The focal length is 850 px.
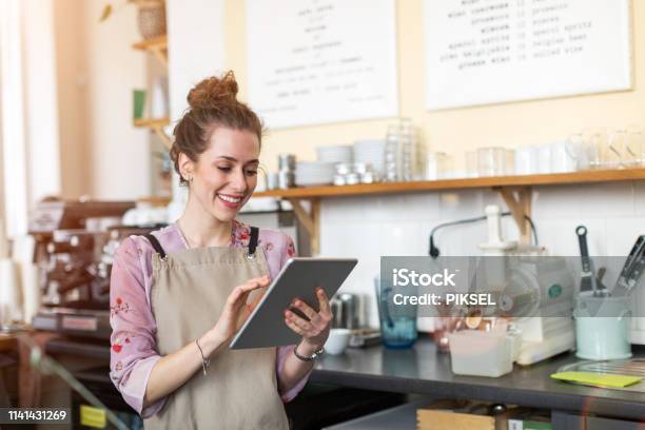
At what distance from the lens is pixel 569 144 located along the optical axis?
232 cm

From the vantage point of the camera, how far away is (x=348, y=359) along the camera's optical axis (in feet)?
8.13

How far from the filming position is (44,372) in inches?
101

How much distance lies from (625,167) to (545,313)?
0.44 metres

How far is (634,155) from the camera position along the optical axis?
2.27 m

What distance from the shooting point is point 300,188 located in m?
2.80

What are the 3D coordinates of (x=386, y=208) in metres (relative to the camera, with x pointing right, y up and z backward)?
(0.22, 0.02, -2.89)

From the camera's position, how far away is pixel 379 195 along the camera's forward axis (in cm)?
292

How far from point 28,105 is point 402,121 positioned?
270cm

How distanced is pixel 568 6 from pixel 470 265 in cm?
105

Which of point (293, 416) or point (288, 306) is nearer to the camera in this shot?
point (288, 306)

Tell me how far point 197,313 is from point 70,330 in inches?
68.5

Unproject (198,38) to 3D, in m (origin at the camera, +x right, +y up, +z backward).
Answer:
(-0.49, 0.69, -3.34)

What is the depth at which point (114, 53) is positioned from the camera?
4660 mm

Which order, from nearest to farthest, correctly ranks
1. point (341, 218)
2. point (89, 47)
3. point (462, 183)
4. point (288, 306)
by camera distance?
point (288, 306) < point (462, 183) < point (341, 218) < point (89, 47)

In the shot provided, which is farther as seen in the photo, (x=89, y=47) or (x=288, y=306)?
(x=89, y=47)

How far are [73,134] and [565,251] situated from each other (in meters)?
3.11

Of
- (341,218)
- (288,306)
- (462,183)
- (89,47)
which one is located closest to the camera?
(288,306)

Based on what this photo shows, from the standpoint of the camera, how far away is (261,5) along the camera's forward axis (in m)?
3.12

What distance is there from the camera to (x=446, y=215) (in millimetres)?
2746

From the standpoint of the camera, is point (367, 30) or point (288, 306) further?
point (367, 30)

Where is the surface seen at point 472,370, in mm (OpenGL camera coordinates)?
(381, -394, -2160)

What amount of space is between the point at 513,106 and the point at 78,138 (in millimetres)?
2937
